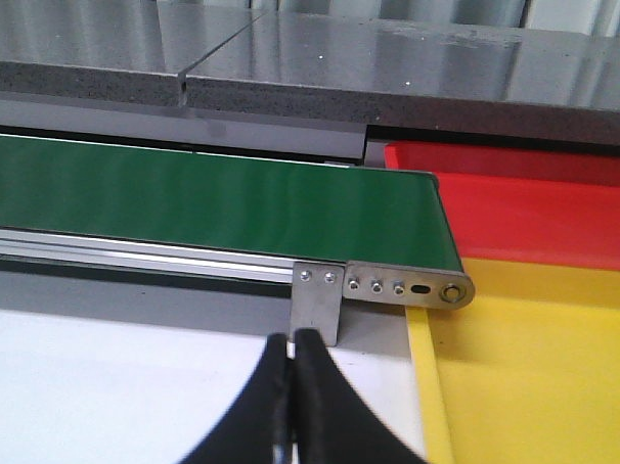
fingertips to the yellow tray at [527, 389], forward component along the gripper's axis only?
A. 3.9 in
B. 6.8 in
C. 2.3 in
B
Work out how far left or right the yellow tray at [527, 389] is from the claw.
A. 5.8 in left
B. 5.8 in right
B
